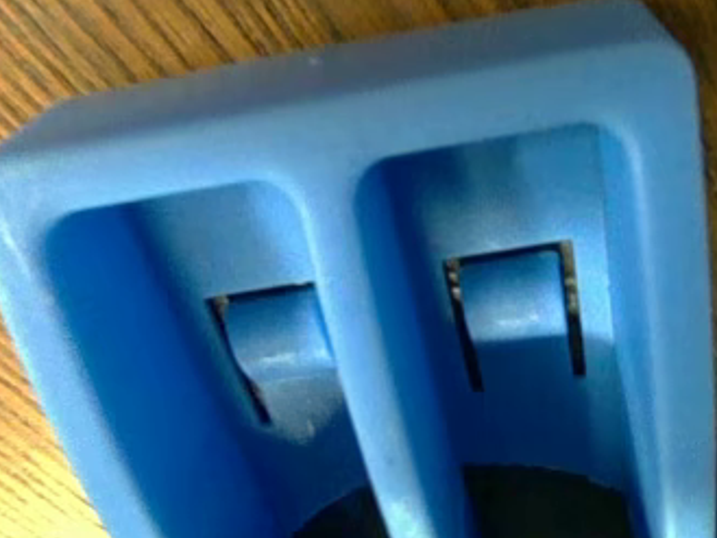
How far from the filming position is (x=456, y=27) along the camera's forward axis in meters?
0.055

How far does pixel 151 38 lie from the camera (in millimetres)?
67

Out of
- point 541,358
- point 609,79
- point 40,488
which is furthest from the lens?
point 40,488

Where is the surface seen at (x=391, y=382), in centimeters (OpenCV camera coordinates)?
(0.3, 0.9, 5.6)

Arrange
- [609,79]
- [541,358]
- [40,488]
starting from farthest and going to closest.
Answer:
[40,488] > [541,358] > [609,79]

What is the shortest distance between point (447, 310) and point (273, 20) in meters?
0.030

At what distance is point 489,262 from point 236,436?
0.031 meters

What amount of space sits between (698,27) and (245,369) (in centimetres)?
5.2

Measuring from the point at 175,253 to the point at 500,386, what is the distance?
3.2 cm

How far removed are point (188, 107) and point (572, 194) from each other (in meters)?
0.031

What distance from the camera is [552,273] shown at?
62 mm

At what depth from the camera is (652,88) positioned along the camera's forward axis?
44 mm

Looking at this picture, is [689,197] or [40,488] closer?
[689,197]

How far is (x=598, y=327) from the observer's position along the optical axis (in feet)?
0.210

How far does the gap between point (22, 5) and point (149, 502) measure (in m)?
0.044

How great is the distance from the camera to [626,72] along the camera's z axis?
44 millimetres

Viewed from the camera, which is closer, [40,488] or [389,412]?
[389,412]

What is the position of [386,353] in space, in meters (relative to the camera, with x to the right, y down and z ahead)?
(0.002, 0.007, 0.055)

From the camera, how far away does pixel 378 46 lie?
0.056 m

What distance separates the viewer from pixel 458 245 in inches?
2.44

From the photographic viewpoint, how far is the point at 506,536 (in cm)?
6.8

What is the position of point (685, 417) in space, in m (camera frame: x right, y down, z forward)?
(0.026, 0.012, 0.053)

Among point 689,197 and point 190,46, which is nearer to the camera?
point 689,197
